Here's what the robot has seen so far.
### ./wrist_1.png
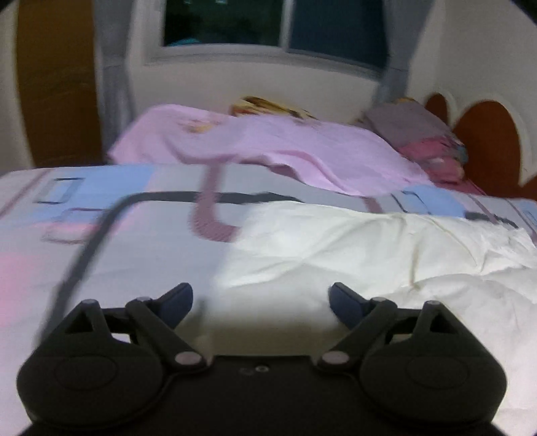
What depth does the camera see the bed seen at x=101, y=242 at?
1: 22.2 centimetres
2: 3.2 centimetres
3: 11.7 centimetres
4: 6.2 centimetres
1

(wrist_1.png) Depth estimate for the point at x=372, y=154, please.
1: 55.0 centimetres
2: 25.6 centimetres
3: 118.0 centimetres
1

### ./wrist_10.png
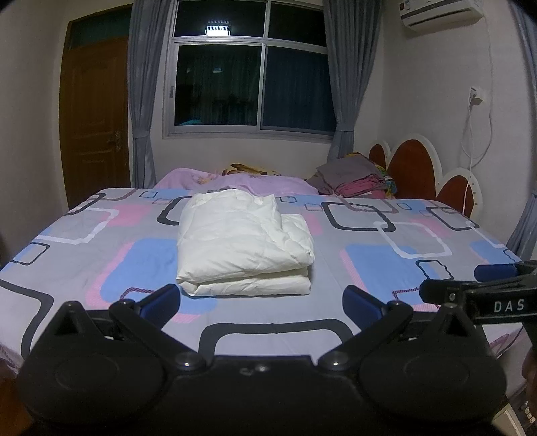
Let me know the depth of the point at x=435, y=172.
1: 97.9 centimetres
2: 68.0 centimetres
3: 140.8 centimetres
3

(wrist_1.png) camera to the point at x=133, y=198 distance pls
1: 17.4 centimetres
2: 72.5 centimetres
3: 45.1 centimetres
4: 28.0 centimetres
4

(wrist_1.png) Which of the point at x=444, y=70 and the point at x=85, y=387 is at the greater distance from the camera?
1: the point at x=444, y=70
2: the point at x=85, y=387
1

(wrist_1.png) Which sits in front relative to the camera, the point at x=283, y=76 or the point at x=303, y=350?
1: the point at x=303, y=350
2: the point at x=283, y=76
1

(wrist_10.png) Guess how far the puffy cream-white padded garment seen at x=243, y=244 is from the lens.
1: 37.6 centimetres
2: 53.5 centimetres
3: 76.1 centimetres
1

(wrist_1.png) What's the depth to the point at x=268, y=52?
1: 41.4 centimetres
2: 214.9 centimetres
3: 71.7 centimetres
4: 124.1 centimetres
4

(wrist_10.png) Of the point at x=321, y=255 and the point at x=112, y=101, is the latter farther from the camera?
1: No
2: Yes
2

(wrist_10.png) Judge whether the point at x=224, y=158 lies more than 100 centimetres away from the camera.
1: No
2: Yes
2

